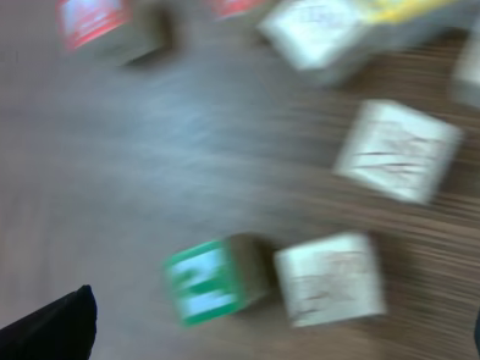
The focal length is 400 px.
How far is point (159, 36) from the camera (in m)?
0.213
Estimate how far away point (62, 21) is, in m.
0.235
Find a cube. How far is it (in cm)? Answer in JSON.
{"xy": [402, 143], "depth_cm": 14.4}
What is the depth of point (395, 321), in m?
0.168
